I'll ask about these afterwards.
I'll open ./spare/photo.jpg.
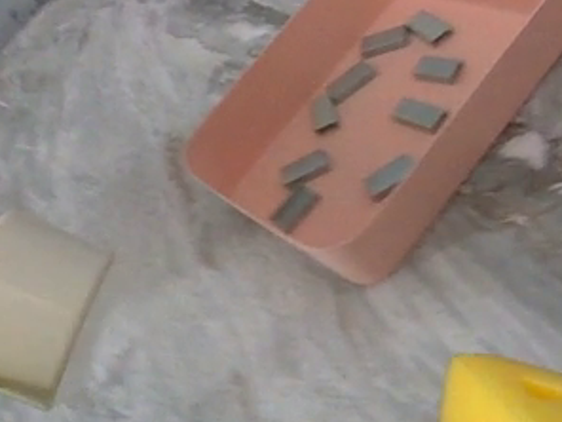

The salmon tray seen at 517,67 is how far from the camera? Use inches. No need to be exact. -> 13 inches
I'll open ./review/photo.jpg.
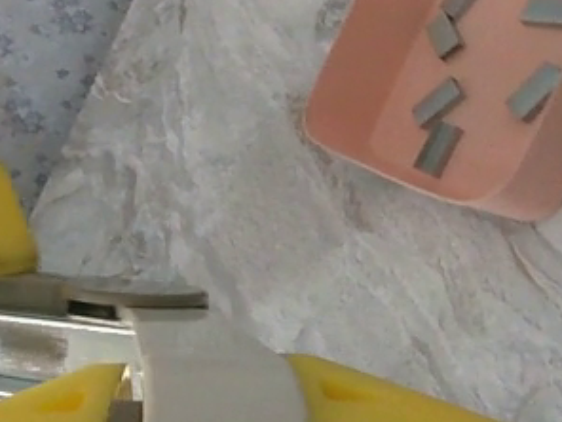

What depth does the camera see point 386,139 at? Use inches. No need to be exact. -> 15 inches
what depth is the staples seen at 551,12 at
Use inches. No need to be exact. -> 13 inches
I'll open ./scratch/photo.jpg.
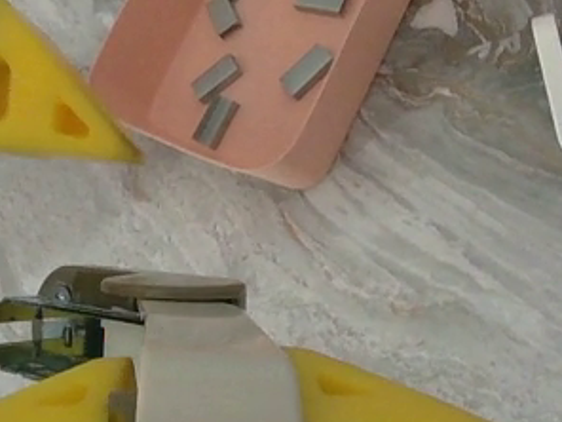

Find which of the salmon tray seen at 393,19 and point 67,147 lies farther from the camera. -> The salmon tray seen at 393,19
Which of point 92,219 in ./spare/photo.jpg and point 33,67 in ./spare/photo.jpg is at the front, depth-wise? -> Point 92,219 in ./spare/photo.jpg
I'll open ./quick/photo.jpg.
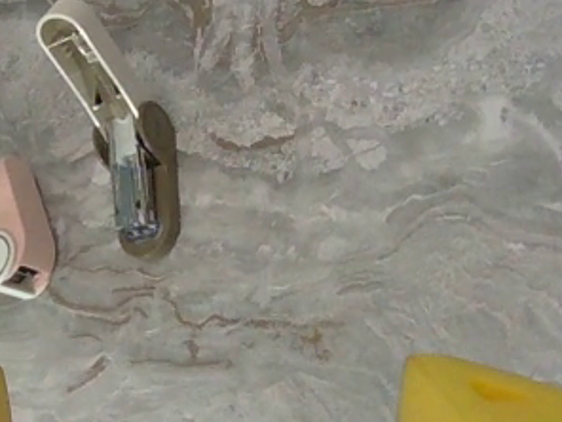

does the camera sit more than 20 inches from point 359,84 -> No
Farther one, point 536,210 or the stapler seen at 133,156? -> The stapler seen at 133,156
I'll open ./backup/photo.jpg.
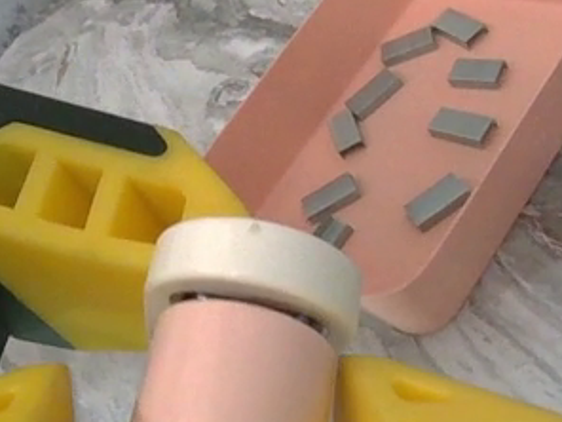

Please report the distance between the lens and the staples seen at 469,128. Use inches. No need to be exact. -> 13 inches
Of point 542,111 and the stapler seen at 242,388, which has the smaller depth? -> The stapler seen at 242,388
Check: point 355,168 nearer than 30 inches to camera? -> Yes
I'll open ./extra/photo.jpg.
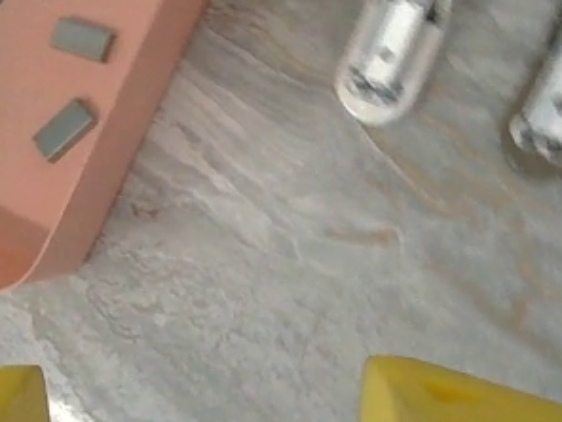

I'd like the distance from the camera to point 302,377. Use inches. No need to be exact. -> 10 inches
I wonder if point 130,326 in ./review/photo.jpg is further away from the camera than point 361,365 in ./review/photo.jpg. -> No
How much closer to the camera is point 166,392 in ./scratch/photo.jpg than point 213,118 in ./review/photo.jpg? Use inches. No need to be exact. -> 18 inches
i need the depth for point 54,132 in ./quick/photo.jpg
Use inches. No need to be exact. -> 14 inches
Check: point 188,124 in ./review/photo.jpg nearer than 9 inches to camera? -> No
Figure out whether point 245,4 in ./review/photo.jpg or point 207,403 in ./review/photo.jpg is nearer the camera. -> Point 207,403 in ./review/photo.jpg
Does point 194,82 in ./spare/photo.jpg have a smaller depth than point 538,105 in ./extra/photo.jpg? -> No
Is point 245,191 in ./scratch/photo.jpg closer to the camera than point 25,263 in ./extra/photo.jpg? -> No
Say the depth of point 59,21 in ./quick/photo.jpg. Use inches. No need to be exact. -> 11 inches
